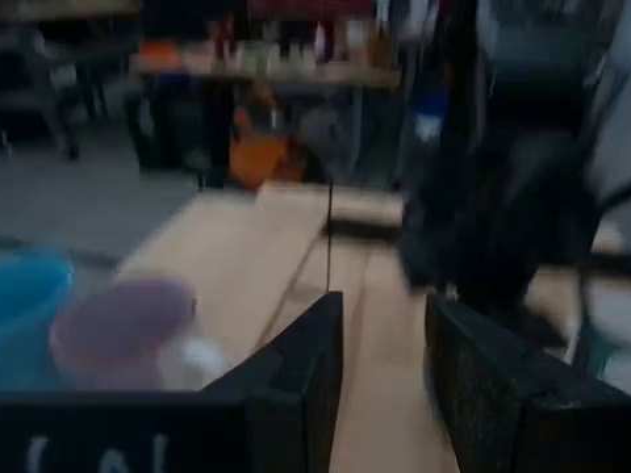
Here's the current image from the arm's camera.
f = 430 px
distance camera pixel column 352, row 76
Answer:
272.4 centimeters.
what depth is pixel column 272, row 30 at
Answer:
The camera is 330.6 centimeters from pixel column 272, row 30.
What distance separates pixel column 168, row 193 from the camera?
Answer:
Looks like 286.5 centimeters.
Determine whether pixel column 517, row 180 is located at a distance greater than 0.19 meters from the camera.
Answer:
yes
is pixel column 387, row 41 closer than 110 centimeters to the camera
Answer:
no
